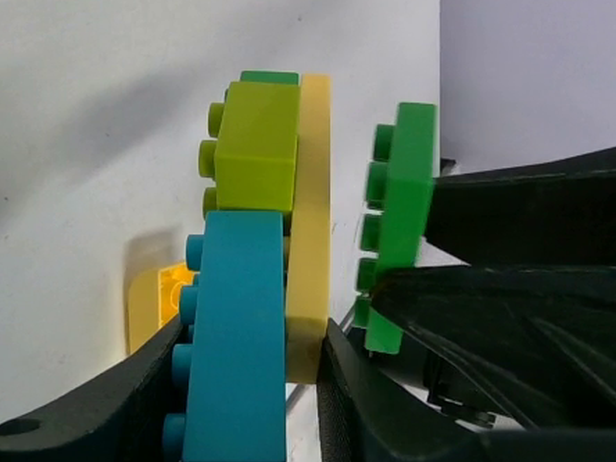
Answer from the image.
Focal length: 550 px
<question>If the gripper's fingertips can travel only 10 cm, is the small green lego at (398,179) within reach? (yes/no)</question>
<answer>Yes.</answer>
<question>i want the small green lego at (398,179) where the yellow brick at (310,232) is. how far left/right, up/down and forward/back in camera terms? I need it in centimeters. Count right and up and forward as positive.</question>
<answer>-1.7, -1.0, 1.6</answer>
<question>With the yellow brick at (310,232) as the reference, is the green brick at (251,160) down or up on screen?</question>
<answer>up</answer>
